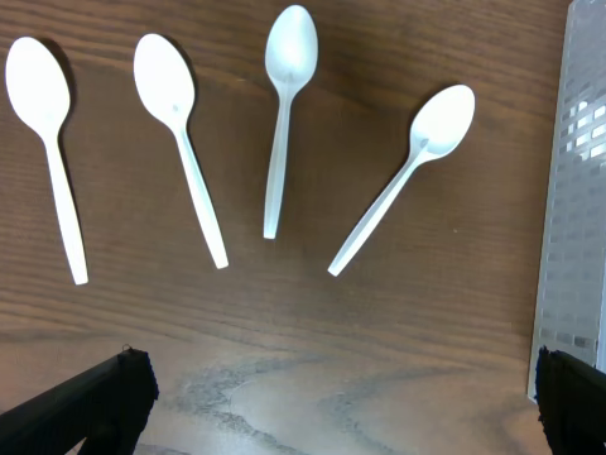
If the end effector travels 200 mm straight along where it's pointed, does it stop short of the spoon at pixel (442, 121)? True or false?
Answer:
True.
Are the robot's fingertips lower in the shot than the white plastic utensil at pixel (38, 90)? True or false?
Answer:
True.
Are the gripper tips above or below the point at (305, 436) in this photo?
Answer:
Above.
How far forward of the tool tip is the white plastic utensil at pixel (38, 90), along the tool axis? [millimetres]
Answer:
221 mm.
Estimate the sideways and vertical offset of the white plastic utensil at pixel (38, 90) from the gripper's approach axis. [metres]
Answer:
0.207 m left / 0.035 m up.
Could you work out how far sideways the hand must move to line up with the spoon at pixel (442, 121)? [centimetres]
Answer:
7.6 cm right.
